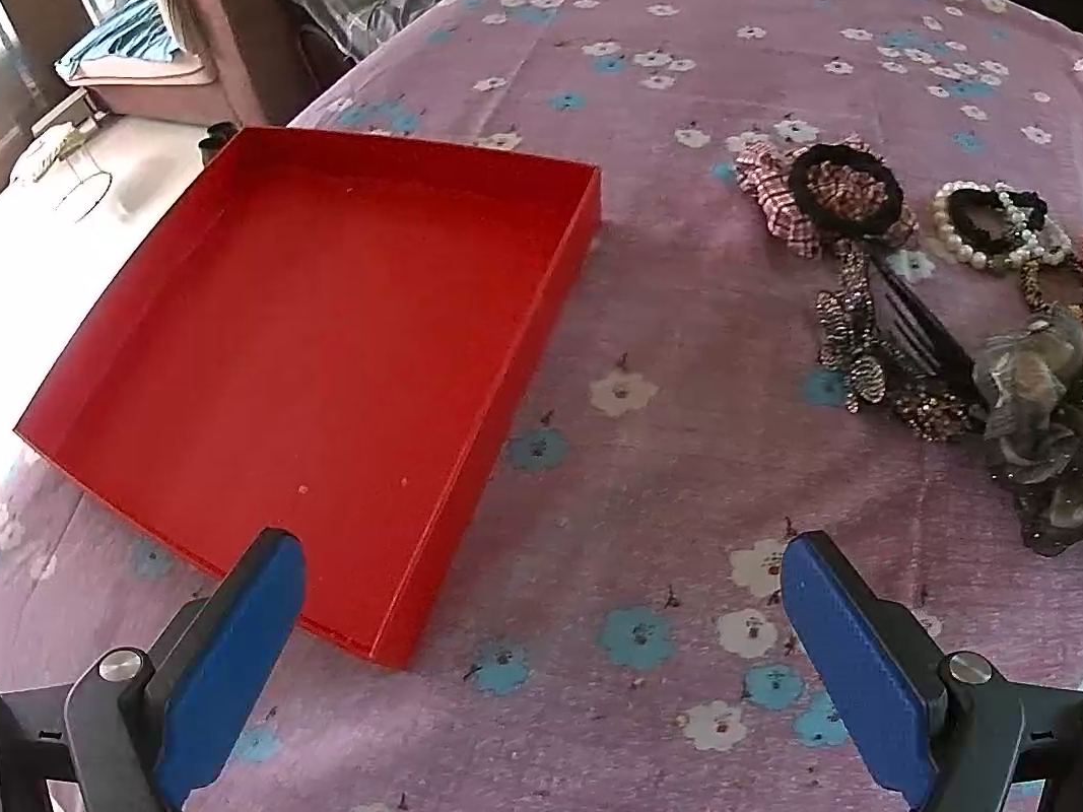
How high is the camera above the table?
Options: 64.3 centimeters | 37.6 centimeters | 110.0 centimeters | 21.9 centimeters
21.9 centimeters
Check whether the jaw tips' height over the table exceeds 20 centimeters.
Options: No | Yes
No
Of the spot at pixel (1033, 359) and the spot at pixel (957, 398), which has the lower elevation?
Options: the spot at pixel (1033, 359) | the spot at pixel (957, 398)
the spot at pixel (957, 398)
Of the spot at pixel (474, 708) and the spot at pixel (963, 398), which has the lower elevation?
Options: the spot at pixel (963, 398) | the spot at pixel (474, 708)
the spot at pixel (474, 708)
